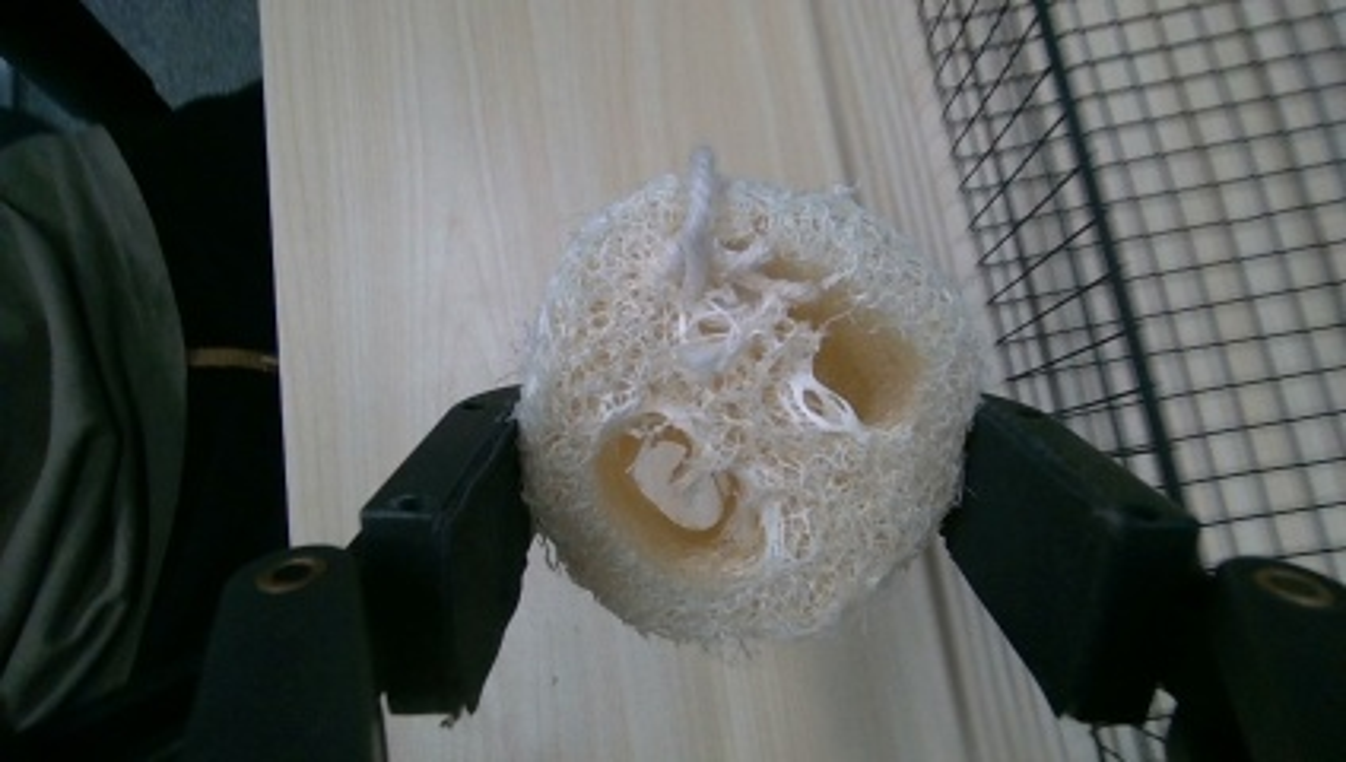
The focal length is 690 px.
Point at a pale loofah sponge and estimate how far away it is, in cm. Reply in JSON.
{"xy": [753, 360], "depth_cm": 7.1}
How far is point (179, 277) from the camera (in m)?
0.361
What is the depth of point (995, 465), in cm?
8.0
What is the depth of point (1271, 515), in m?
0.207
